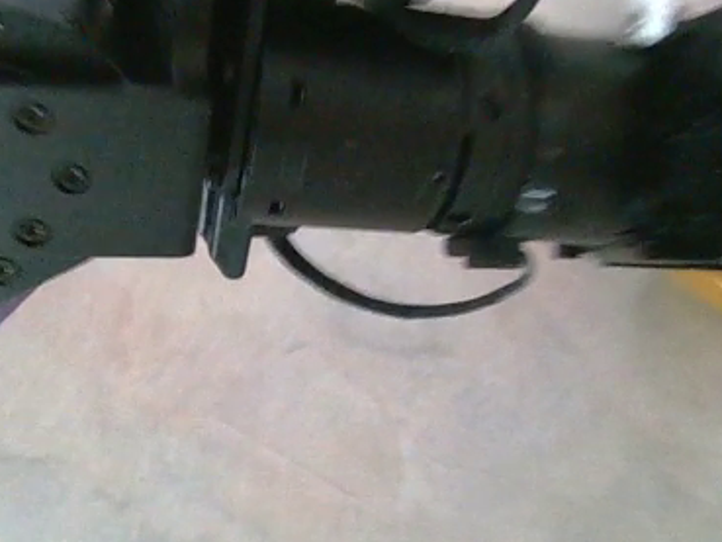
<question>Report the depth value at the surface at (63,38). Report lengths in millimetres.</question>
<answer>~125 mm</answer>
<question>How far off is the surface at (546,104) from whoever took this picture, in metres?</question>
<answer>~0.17 m</answer>
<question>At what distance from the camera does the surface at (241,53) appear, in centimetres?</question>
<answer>~15 cm</answer>
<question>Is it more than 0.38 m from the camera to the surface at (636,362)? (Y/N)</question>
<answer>N</answer>
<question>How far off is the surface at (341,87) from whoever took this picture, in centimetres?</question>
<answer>~15 cm</answer>
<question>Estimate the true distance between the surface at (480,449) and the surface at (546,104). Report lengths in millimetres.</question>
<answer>~152 mm</answer>
